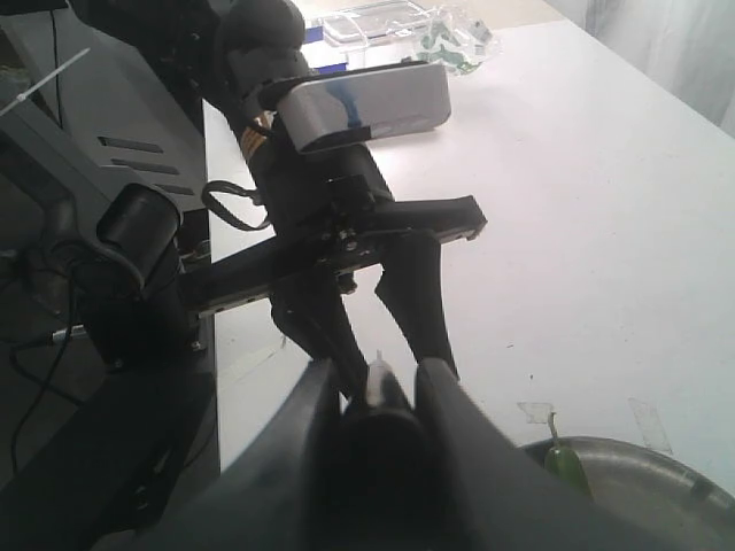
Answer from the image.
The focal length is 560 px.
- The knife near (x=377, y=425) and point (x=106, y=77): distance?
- I'd say 163.2 cm.
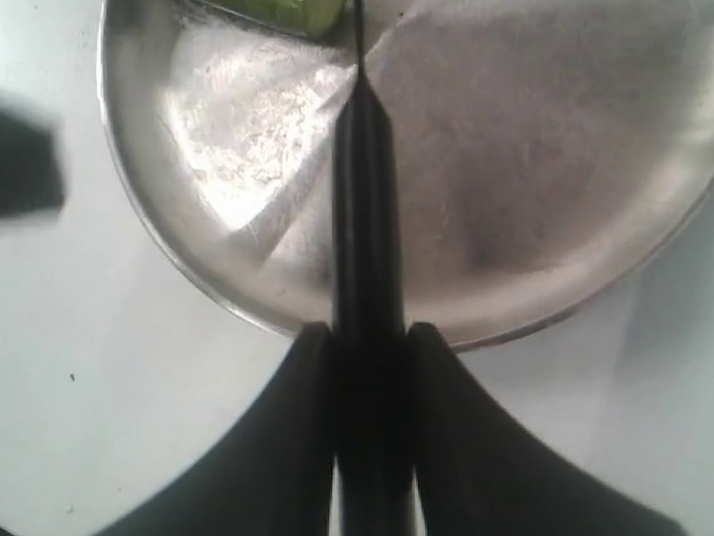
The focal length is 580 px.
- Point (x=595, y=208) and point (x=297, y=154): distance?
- I'd say 11.3 cm.
